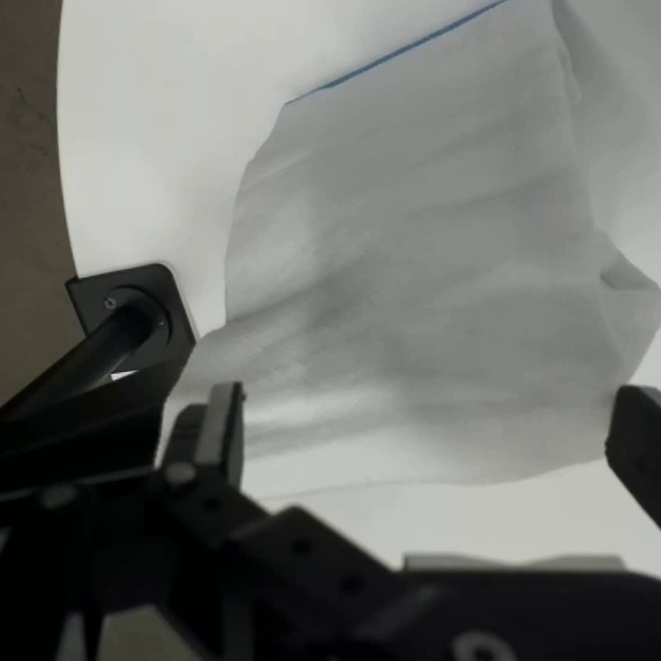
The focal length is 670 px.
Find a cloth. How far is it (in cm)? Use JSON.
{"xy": [425, 265], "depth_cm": 19.9}
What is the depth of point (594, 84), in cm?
34.9
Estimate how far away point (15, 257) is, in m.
1.42
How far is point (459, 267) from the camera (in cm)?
19.2
